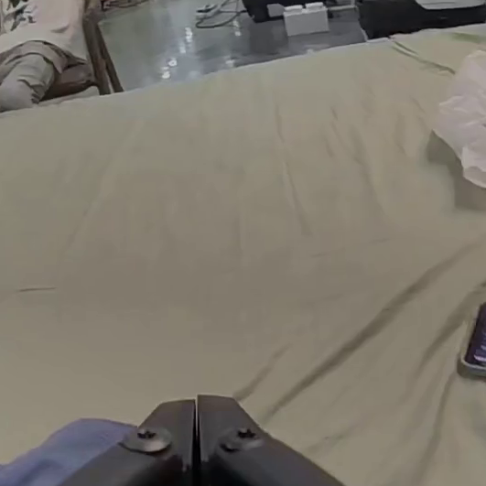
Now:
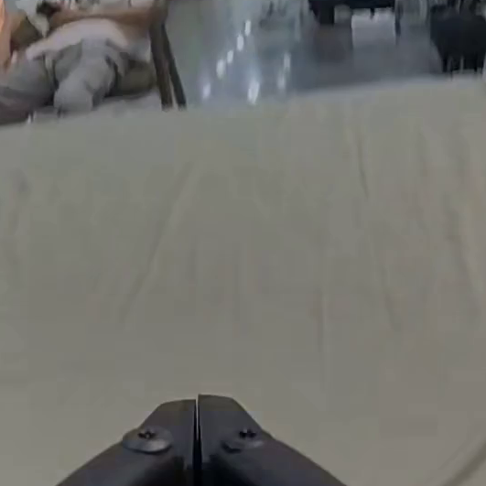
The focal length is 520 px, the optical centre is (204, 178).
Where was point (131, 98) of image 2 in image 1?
[70, 93]
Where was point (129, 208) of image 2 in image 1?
[67, 173]
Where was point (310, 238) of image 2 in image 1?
[228, 174]
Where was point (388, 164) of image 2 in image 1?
[301, 112]
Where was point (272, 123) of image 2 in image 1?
[197, 93]
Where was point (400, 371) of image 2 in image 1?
[308, 261]
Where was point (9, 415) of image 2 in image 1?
out of view
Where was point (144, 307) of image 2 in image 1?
[81, 242]
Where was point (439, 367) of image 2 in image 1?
[344, 255]
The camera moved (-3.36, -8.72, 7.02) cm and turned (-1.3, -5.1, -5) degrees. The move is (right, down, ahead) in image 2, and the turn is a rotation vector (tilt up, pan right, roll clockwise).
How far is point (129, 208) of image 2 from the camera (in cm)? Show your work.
In image 1: (67, 173)
Lens distortion: small
Corrected for the turn = (67, 173) rotated by (1.3, 5.1, 5) degrees = (117, 152)
Parallax in y = 152 - 208 = -56 px
Pixels from centre = 152 - 178 = -26 px
Depth = (focal length * move down - pixels from centre * move ahead) / parallax = (520 * (-8.72) - (-26) * 7.02) / (-56) = (-4534.4 - (-182.52)) / (-56) = -4351.88 / (-56) = 77.7 cm
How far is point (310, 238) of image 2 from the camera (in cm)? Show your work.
In image 1: (228, 174)
Lens distortion: small
Corrected for the turn = (228, 174) rotated by (1.3, 5.1, 5) degrees = (275, 166)
Parallax in y = 166 - 238 = -72 px
Pixels from centre = 166 - 178 = -12 px
Depth = (focal length * move down - pixels from centre * move ahead) / parallax = (520 * (-8.72) - (-12) * 7.02) / (-72) = (-4534.4 - (-84.24)) / (-72) = -4450.16 / (-72) = 61.8 cm
